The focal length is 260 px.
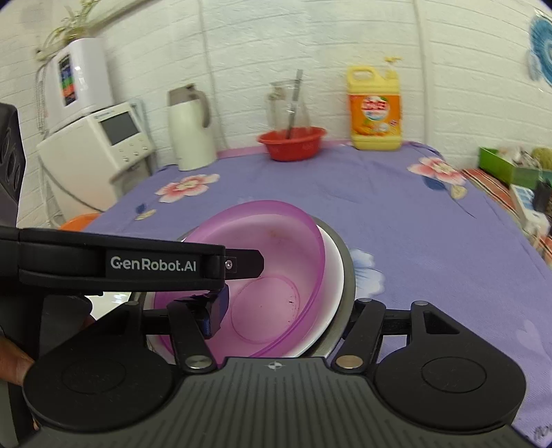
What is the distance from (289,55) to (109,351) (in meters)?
0.786

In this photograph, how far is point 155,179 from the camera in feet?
2.280

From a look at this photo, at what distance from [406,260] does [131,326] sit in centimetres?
27.7

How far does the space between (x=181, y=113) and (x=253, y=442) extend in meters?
0.754

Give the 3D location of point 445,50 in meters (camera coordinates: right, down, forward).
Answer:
(0.510, -0.531, 0.515)

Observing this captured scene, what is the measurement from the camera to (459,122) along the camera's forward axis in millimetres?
627

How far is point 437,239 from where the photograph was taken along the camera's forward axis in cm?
28.4

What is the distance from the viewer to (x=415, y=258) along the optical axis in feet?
0.868

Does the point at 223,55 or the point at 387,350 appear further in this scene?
the point at 223,55

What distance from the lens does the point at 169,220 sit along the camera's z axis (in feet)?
1.454

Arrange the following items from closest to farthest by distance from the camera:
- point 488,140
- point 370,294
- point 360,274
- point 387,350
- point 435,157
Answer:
1. point 387,350
2. point 370,294
3. point 360,274
4. point 435,157
5. point 488,140

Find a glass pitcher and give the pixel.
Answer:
[288, 103]

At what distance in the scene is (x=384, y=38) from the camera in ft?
1.803

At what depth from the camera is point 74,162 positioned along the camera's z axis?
2.122ft

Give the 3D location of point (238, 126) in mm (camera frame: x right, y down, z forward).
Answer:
(-122, -315, 771)

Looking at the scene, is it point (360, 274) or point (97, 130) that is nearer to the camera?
point (360, 274)

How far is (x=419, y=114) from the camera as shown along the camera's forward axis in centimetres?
65.1

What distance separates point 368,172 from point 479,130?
545 mm
